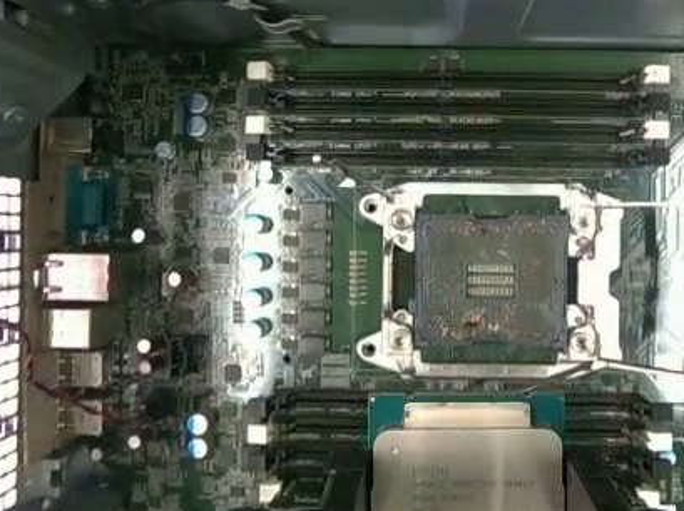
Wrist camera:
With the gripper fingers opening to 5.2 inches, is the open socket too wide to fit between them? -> No
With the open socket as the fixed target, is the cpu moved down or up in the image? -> up
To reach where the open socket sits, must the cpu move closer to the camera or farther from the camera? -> farther
